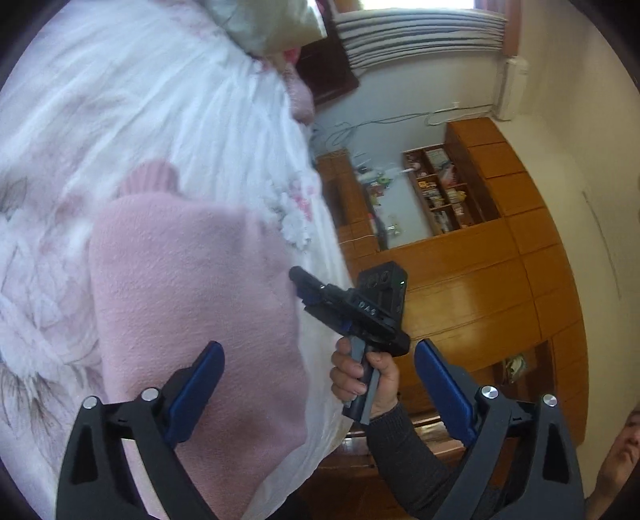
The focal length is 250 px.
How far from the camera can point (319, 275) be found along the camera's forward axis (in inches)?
23.94

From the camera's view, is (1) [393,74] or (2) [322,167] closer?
(1) [393,74]

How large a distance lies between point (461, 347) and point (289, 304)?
1.79m

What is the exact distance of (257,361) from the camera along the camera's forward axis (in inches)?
7.40

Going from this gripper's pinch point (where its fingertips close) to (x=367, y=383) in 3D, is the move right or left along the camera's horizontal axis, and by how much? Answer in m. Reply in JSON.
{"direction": "right", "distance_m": 0.058}

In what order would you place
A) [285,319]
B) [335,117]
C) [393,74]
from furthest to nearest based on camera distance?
[335,117]
[393,74]
[285,319]

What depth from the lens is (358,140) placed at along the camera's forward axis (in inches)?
88.53

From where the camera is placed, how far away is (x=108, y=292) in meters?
0.09

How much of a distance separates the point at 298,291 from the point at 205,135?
0.24m

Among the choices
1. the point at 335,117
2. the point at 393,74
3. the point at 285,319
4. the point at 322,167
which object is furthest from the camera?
the point at 322,167

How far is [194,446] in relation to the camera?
102 millimetres

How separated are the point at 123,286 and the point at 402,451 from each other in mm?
368

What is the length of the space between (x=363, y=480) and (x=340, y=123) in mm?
3783

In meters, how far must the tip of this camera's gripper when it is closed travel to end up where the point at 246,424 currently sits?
0.10

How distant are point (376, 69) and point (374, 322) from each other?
2117 mm

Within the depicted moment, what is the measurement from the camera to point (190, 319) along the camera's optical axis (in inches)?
4.89

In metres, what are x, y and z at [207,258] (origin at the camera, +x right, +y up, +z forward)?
(-0.073, 0.009, 0.148)

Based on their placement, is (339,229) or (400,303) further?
(339,229)

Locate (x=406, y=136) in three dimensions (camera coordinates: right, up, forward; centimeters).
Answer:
(94.8, 146.9, 225.1)

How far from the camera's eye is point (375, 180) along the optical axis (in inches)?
103.41

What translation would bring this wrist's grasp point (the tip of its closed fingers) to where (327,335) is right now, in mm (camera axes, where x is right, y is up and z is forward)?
(20, -114, 426)

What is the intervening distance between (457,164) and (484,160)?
431 mm

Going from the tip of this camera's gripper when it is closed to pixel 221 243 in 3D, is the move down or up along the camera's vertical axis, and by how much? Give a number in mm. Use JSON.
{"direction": "up", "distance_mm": 56}

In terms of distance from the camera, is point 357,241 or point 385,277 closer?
point 385,277

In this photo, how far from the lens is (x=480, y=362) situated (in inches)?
58.40

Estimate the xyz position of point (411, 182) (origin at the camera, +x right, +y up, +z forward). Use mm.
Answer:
(1055, 1018, 2527)

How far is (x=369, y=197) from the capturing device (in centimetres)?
250.6
